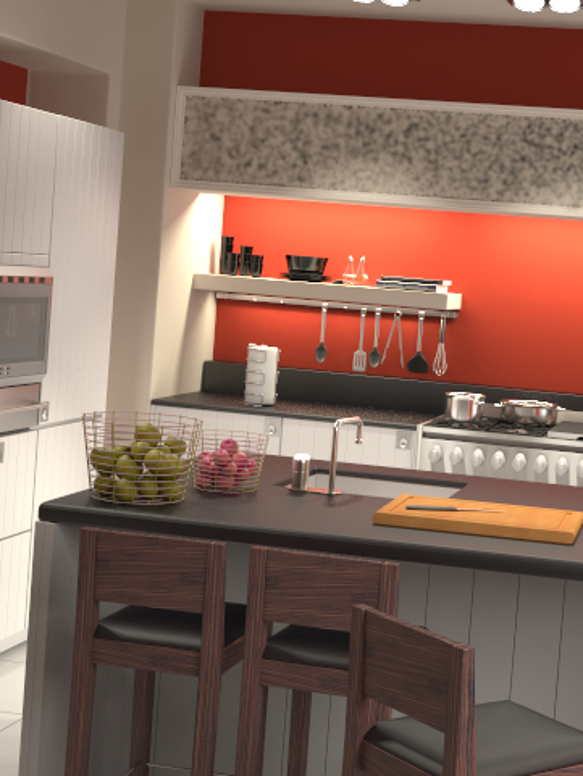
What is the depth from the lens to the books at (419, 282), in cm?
751.7
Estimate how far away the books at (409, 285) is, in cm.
750.1
